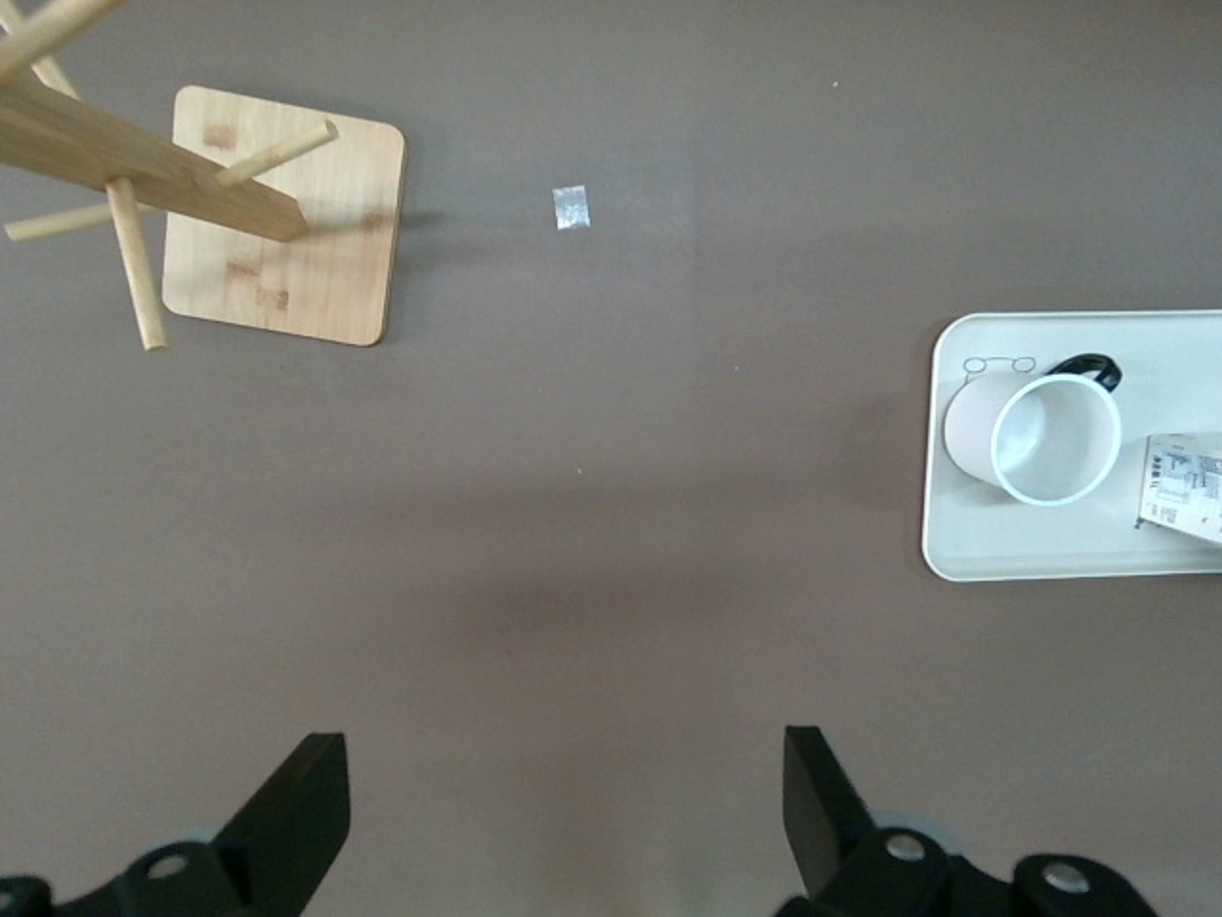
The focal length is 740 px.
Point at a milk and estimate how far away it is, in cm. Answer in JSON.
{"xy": [1182, 478], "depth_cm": 60.6}
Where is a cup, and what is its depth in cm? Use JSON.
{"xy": [1032, 438], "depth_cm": 60.3}
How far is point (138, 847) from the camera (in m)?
0.628
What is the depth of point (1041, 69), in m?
0.550
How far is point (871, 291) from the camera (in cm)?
57.4
